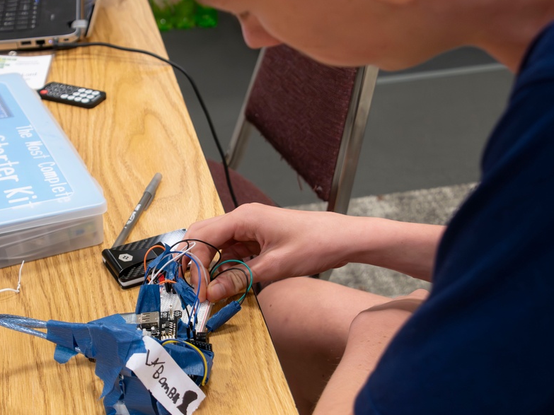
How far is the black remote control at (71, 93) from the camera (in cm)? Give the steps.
Edges: (38, 90), (101, 102)
Real span across the line of sight ≈ 10.3 cm
Span in pixels = √((101 − 38)² + (102 − 90)²) = 64 px
Focal length ≈ 610 px
Distance = focal length × real span / span in pixels = 610 × 10.3 / 64 = 98.2 cm
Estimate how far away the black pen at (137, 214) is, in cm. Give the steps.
Edges: (161, 174), (119, 246)
Real span across the line of sight ≈ 10.7 cm
Span in pixels = √((161 − 119)² + (246 − 174)²) = 83 px
Distance = focal length × real span / span in pixels = 610 × 10.7 / 83 = 78.6 cm
